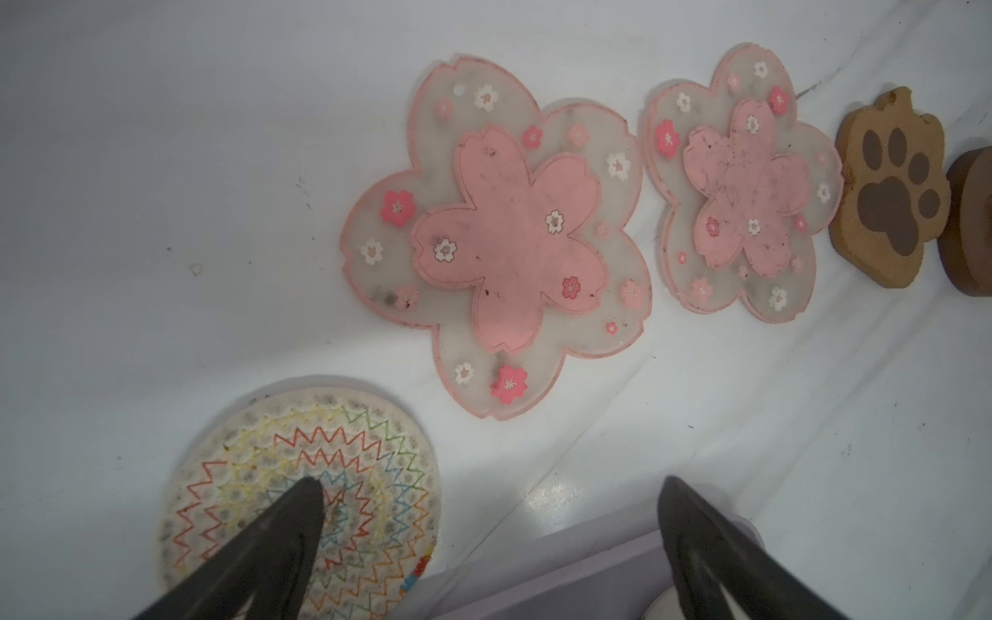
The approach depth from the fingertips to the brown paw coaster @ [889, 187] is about 18.2 cm.
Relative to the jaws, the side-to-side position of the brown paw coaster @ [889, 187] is 27.7 cm right.
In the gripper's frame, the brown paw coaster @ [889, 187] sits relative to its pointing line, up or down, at 4.6 cm up.
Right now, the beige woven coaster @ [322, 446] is 8.9 cm from the gripper tips.
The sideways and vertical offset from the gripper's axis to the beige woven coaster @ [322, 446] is 7.0 cm left and 2.9 cm down.
